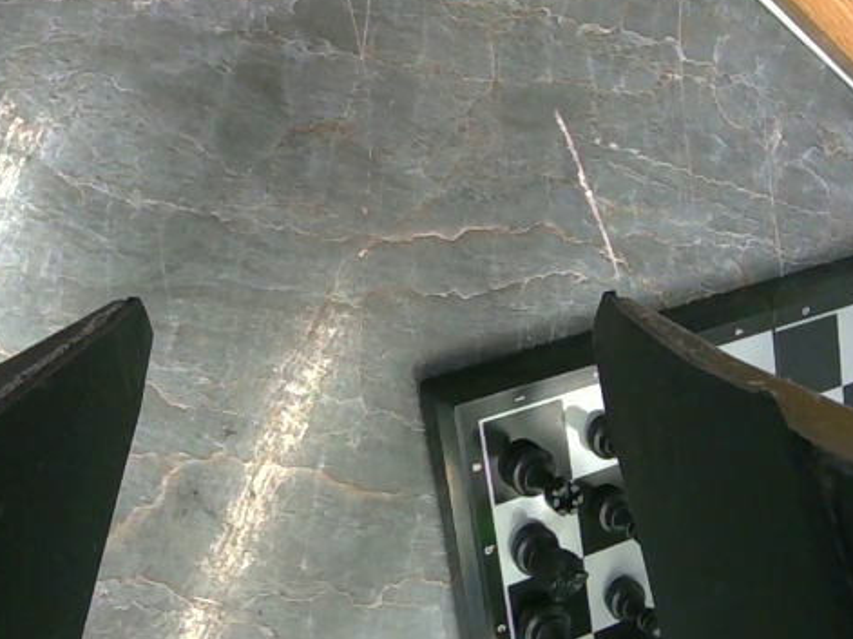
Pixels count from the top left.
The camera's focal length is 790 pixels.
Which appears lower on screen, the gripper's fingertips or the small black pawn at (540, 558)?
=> The small black pawn at (540, 558).
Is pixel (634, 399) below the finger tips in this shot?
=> Yes.
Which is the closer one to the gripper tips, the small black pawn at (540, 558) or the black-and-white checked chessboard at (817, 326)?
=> The small black pawn.
